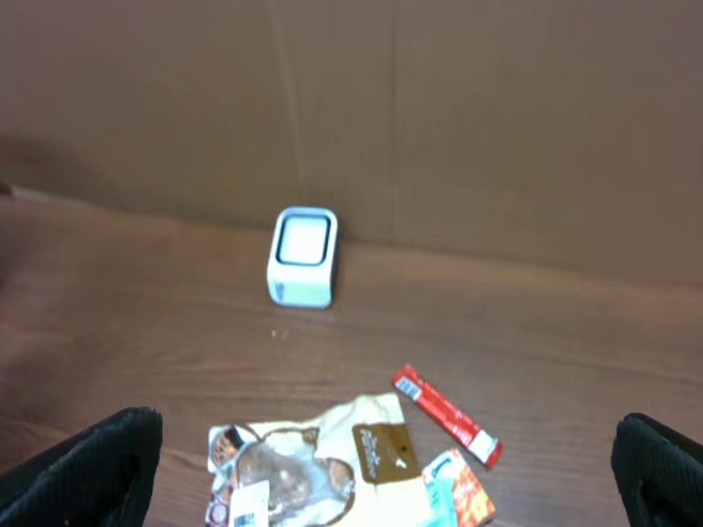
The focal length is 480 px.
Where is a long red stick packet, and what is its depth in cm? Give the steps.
Location: (456, 422)
Opposite edges: (399, 371), (498, 458)
Apparent size = √((498 − 399)² + (458 − 371)²) = 132 px
True size ≈ 15.7 cm
Distance = focal length × true size / apparent size = 480 × 15.7 / 132 = 57.1 cm
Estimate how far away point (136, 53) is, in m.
0.646
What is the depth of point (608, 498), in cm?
51.1
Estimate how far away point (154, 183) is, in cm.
82.6
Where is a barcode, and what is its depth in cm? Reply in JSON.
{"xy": [407, 387], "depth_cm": 60.1}
